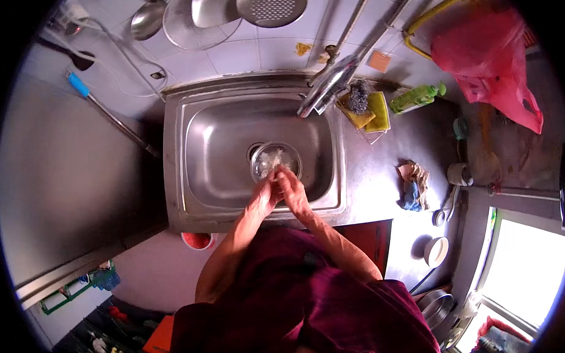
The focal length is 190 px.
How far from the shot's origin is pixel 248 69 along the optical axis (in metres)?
0.565

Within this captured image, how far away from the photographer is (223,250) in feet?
1.348

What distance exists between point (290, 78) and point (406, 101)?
43.6 cm

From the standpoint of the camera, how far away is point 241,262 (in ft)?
1.266

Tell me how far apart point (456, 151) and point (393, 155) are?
0.444 metres

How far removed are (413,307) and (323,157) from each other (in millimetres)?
591

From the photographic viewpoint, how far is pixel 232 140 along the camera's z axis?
0.761 metres

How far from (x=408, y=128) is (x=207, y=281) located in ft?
2.849

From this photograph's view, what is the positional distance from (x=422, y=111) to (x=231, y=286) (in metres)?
0.930

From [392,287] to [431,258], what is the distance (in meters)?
0.604

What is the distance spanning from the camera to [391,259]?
656 mm

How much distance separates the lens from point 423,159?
65.3 centimetres

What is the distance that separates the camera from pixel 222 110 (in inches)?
28.38

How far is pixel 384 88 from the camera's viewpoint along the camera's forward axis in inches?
25.40

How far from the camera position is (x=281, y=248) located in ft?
1.404

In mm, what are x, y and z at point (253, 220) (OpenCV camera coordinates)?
(-73, 112, 471)

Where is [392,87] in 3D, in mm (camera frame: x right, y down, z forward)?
(455, -377, 628)

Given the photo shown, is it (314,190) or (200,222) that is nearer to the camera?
(200,222)

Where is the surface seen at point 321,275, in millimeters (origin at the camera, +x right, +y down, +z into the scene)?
(73, 184, 310)

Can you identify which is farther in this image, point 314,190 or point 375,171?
point 314,190
